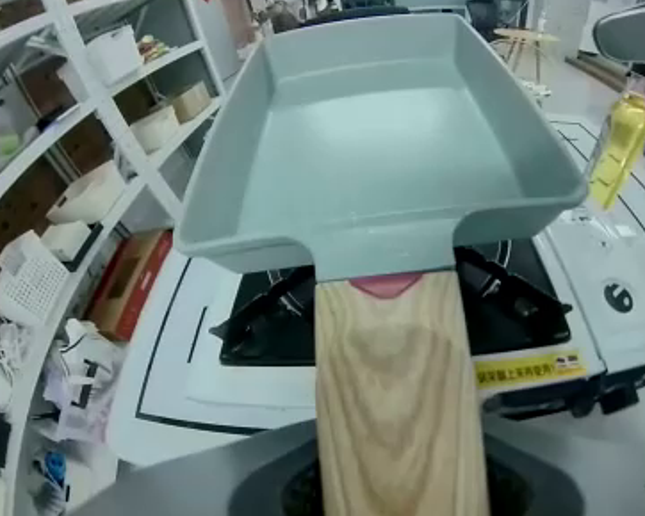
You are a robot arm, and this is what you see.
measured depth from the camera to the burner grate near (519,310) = 128 mm.
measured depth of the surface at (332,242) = 79 mm.
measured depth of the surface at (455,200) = 109 mm.
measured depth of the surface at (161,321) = 330 mm.
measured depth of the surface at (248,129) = 146 mm.
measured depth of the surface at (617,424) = 115 mm.
